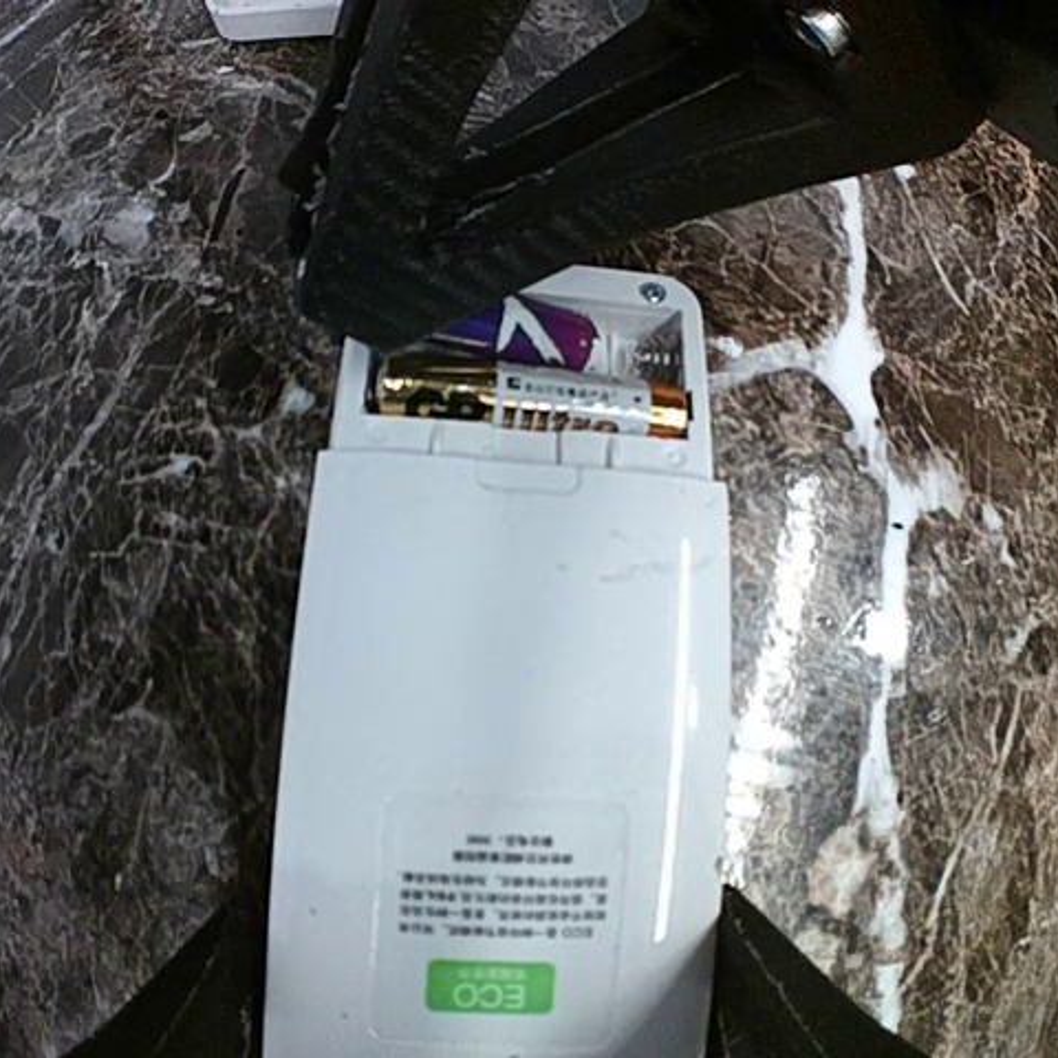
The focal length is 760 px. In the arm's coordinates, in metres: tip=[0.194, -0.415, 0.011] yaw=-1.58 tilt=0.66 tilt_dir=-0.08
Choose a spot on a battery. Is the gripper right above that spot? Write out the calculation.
Battery: at (419, 384)
Spot straight below the gripper: (484, 932)
Error right in the image ≈ -0.008 m
Error up in the image ≈ 0.074 m
Image right, in the arm's axes = (cos(yaw), sin(yaw)) = (cos(-1.58), sin(-1.58)) = (-0.009, -1.000)
Image up, in the arm's axes = (-sin(yaw), cos(yaw)) = (1.000, -0.009)
Move = error right × image right + error up × image up = -0.008 × (-0.009, -1.000) + 0.074 × (1.000, -0.009) = (0.074, 0.007) m
Goal = tip + move = (0.194, -0.415) + (0.074, 0.007) = (0.268, -0.408) m
Length of the move = √(0.074² + 0.007²) = 0.074 m
Lined up (within 0.02 m)? 0.074 ≥ 0.02, so no
